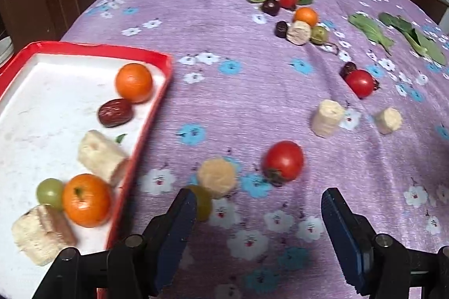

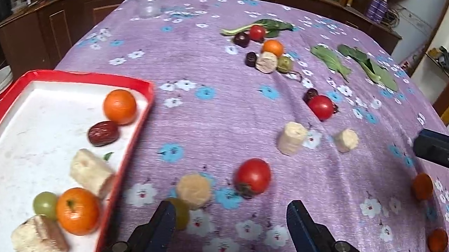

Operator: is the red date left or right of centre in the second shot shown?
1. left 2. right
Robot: 1
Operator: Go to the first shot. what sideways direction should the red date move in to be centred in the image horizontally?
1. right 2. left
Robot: 1
